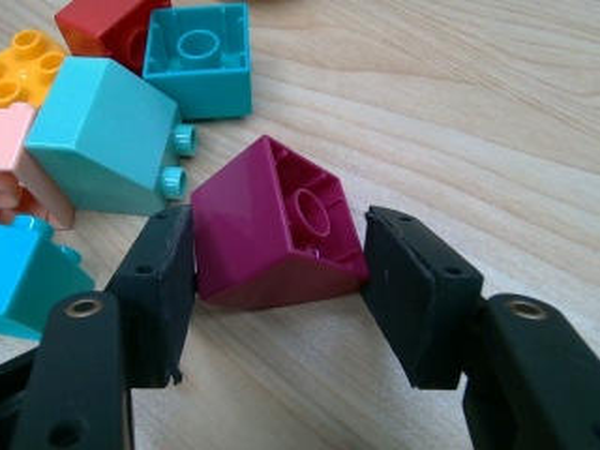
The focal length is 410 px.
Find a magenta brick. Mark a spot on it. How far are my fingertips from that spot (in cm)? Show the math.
Where the fingertips would meet: at (278, 248), depth ≈ 11.2 cm
Magenta brick: at (278, 255), depth ≈ 7.3 cm
Forward = object depth - fingertip depth = 7.3 - 11.2 = -3.9 cm
Right of the fingertips ≈ -0.3 cm
Down from the fingertips ≈ -0.1 cm
Distance = √(forward² + right² + down²) = √((-3.9)² + (-0.3)² + (-0.1)²) = 3.9 cm
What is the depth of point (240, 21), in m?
0.130
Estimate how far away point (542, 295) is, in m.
0.106
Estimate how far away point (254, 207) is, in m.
0.081
